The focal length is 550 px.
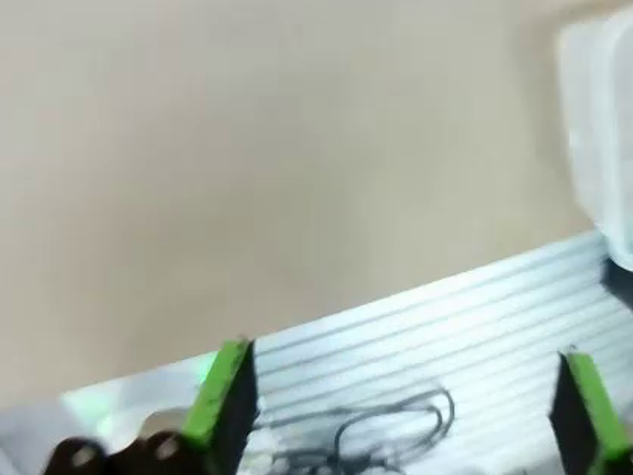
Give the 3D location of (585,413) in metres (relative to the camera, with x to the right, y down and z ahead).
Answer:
(0.058, 0.039, 0.106)

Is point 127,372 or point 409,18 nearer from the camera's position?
point 409,18

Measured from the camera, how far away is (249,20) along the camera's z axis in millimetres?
375

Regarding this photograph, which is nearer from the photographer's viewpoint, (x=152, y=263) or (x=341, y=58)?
(x=341, y=58)

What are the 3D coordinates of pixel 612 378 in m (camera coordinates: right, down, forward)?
(0.457, 0.226, 0.751)

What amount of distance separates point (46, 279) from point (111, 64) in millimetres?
193

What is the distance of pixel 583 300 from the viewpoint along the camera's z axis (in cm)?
68.4

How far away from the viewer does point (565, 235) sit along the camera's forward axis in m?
0.473

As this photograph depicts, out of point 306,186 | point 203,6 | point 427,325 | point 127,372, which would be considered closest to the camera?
point 203,6

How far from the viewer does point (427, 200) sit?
0.446 meters

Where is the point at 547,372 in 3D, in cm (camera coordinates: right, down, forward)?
(32.8, 19.8, 72.5)

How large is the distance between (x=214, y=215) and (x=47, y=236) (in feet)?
0.478

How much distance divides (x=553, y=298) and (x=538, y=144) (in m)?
0.316

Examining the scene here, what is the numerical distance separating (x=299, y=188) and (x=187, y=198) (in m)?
0.089

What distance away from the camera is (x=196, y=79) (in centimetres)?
38.8

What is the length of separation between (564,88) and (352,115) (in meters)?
0.182

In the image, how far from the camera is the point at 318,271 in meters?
0.461

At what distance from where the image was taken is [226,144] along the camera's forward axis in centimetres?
41.1

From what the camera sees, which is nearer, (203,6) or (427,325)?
(203,6)

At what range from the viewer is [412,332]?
0.665m

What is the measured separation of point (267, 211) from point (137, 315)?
15.0 centimetres

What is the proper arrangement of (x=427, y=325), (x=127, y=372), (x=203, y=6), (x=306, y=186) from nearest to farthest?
(x=203, y=6)
(x=306, y=186)
(x=127, y=372)
(x=427, y=325)

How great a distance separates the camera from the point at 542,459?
0.805 meters
